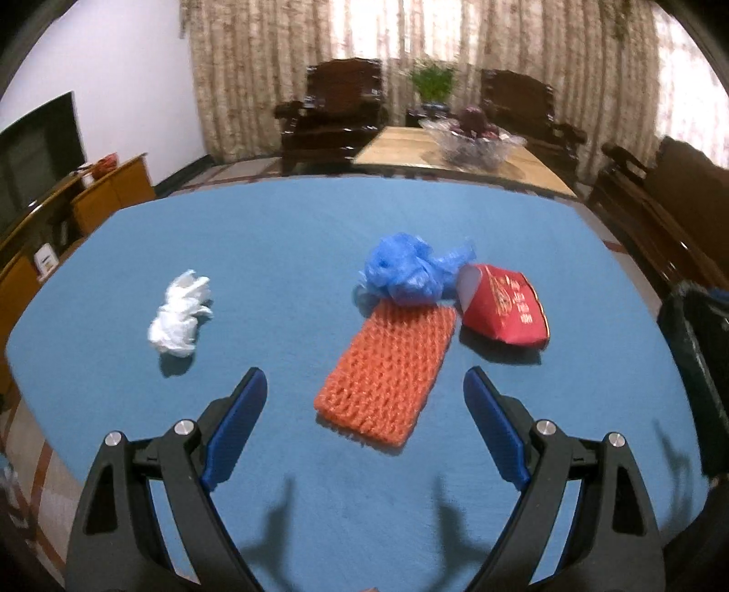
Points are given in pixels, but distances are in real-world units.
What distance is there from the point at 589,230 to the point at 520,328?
35.4cm

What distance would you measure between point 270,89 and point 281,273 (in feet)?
9.958

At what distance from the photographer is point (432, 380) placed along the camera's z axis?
19.4 centimetres

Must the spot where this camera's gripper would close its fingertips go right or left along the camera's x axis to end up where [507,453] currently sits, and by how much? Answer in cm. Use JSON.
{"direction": "right", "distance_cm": 4.3}

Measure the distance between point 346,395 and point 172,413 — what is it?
0.152 meters

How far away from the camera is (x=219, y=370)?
0.699 ft

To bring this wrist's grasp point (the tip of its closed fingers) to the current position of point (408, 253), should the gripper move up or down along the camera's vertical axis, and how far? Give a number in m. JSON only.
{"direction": "up", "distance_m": 0.073}

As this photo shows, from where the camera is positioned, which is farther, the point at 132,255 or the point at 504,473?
the point at 132,255

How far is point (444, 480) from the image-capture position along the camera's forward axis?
146 millimetres

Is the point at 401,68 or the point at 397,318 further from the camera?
the point at 401,68

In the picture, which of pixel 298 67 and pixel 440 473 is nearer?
pixel 440 473

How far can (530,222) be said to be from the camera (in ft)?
1.245

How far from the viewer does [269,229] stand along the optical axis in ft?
1.251

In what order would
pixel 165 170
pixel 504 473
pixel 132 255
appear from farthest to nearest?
pixel 165 170, pixel 132 255, pixel 504 473

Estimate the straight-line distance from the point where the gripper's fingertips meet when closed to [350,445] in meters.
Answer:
0.075

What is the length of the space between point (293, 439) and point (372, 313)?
0.400 ft

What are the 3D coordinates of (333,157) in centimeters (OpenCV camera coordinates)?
(-25.1, -106.9, 192.5)

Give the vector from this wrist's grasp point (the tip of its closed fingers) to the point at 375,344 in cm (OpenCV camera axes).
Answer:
(0.7, 0.1, 8.5)

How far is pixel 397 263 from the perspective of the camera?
0.229 metres

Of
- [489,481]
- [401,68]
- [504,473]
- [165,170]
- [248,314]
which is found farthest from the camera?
[165,170]

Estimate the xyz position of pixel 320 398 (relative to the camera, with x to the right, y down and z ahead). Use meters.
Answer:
(-0.032, 0.068, 0.181)

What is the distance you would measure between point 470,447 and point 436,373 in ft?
0.205

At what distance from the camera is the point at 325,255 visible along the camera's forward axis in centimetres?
32.6

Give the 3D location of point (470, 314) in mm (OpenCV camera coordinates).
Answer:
(85, 14, 217)

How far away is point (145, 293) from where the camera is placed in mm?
293

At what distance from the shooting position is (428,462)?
15.7 centimetres

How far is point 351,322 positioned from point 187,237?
345 mm
